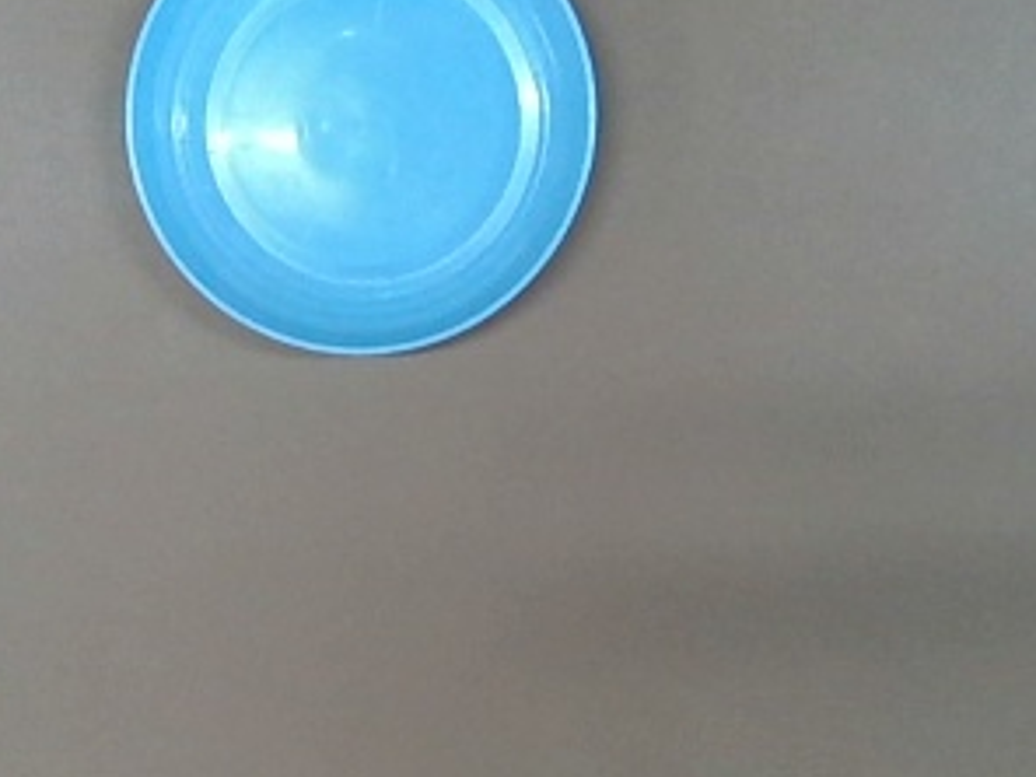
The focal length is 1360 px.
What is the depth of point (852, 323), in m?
0.600
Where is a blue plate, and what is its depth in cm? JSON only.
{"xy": [362, 113], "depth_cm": 58.9}
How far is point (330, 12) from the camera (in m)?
0.584
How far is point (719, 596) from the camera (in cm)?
61.8
